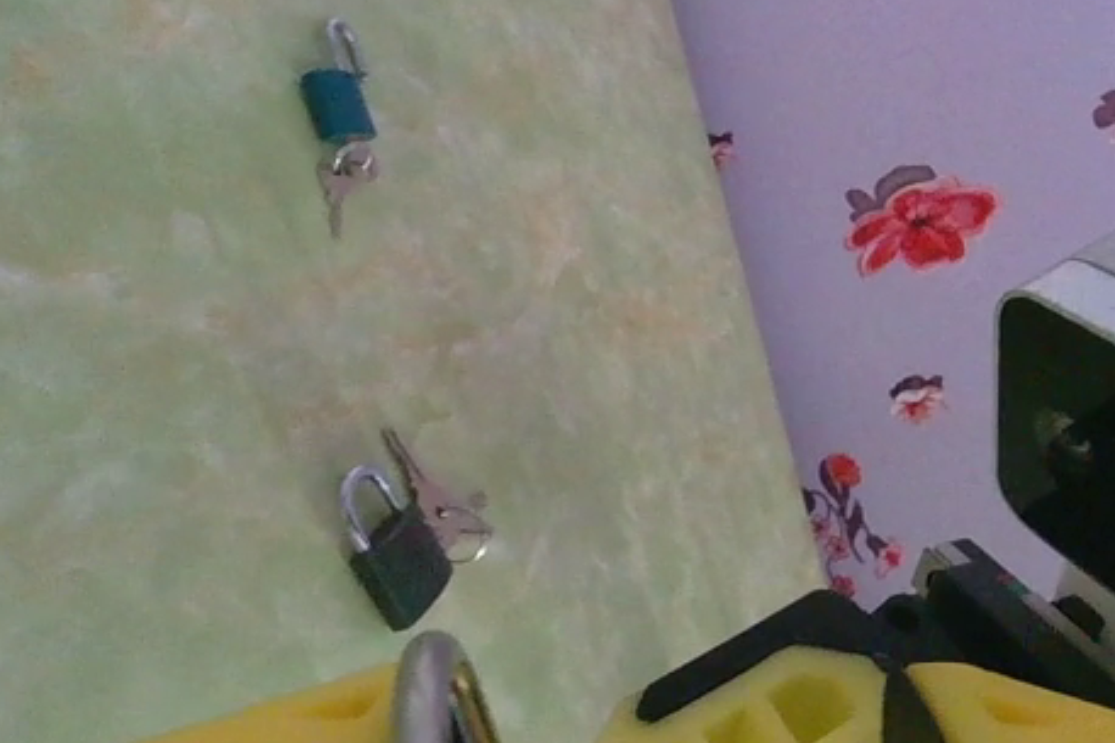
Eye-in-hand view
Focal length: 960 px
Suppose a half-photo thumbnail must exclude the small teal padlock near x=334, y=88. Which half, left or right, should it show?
Right
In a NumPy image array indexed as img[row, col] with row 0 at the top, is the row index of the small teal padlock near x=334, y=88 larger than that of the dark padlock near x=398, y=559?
No
